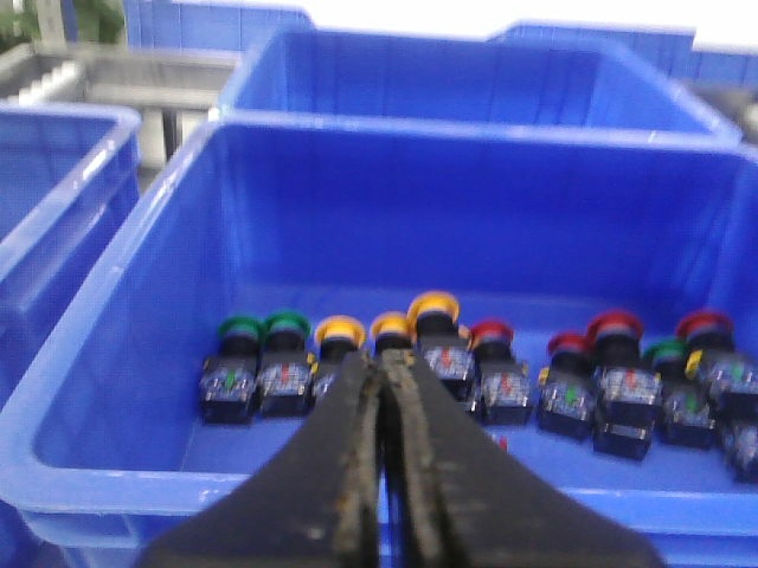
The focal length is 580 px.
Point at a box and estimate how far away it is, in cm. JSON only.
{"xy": [588, 85], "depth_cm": 73.4}
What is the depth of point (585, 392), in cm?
41.3
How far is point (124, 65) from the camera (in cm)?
104.8
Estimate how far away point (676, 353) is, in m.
0.440
